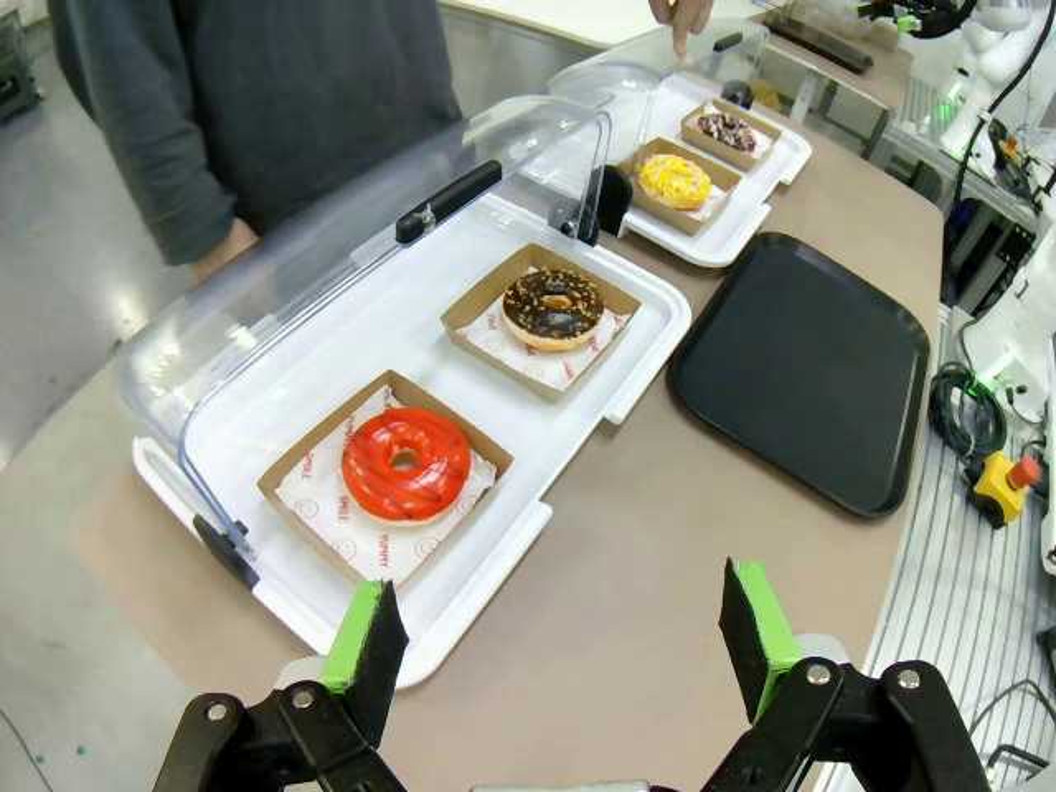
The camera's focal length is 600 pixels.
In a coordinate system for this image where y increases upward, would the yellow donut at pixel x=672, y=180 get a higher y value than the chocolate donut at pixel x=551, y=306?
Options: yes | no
yes
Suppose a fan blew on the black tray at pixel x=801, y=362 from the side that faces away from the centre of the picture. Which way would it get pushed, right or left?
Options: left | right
left
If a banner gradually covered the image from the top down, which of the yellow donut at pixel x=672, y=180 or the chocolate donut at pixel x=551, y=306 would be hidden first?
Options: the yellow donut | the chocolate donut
the yellow donut
